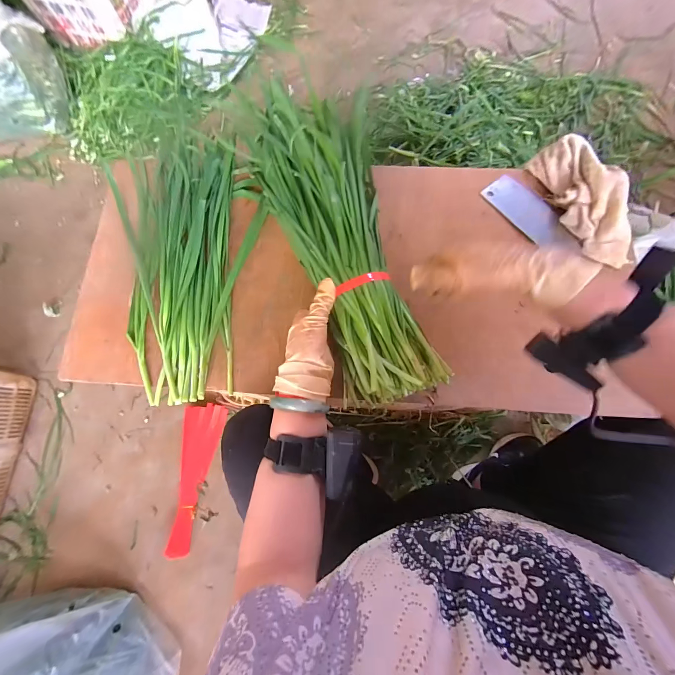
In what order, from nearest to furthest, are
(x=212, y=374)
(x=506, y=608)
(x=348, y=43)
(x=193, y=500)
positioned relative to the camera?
(x=506, y=608)
(x=212, y=374)
(x=193, y=500)
(x=348, y=43)

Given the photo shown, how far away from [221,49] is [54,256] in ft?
3.068

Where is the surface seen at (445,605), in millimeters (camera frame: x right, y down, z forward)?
(73, 181, 196)

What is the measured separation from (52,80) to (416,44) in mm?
1309

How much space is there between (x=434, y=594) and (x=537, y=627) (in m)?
0.058

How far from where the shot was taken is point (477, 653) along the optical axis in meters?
0.165

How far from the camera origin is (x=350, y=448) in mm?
299

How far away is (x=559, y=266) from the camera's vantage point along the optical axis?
10.30 inches

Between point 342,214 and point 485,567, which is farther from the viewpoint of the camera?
point 342,214

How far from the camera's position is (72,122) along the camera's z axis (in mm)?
1031

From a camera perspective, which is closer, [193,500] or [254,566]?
[254,566]

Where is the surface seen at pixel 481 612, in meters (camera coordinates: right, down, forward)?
(0.091, 0.174, 0.185)

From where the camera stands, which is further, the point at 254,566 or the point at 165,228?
the point at 165,228

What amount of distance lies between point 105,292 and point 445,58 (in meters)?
1.416

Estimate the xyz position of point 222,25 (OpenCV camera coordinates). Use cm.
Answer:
(-43.2, -117.3, 109.8)

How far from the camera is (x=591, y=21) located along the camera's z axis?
1159 millimetres

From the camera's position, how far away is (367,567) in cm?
23.6

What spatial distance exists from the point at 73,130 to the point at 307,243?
1.257m

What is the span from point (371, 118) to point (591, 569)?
1.168m

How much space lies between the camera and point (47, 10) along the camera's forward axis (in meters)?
1.013

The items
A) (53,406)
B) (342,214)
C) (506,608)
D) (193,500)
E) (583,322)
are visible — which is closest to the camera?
(506,608)

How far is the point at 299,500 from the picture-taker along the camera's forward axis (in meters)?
0.298

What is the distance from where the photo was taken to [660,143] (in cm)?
100.0
